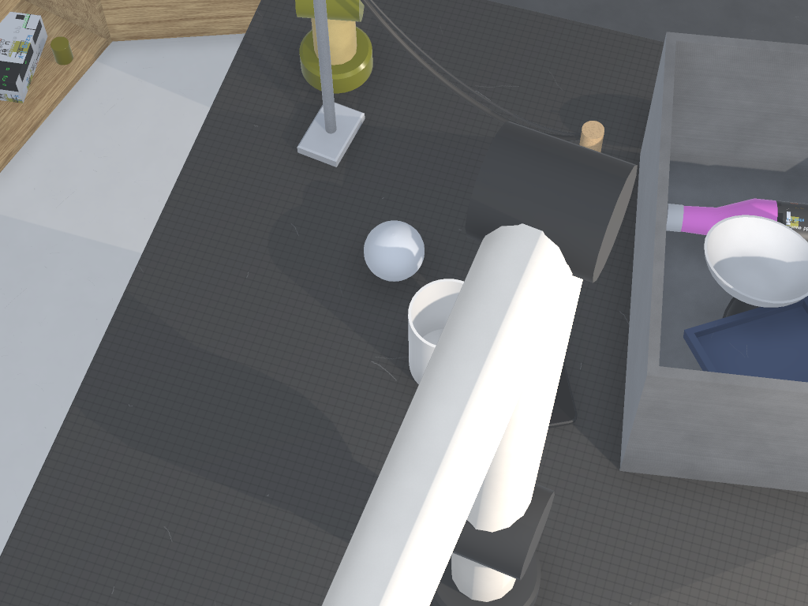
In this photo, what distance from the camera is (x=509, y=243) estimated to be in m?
1.005

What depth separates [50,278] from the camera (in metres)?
2.703

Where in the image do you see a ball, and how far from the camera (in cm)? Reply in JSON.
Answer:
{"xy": [394, 251], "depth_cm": 164.0}

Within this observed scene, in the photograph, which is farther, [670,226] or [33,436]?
[33,436]

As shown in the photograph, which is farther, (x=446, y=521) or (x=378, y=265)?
(x=378, y=265)

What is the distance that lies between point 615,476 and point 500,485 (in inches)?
13.42

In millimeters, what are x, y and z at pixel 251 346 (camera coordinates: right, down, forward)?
(-165, 47, 1656)

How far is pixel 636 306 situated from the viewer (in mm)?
1593

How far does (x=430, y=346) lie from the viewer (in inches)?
60.38

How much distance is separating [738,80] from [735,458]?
0.403 m

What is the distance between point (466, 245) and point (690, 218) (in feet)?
0.813

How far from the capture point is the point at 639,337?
151.2cm

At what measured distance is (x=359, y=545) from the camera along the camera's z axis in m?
0.990

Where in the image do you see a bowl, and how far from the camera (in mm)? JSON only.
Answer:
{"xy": [758, 260], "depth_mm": 1637}

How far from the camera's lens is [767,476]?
1.544 meters

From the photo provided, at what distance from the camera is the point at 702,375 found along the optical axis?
138.7 centimetres

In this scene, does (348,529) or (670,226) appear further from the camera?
(670,226)

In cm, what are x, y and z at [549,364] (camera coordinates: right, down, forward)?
(10.9, 4.6, 114.1)

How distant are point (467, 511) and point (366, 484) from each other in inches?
22.82
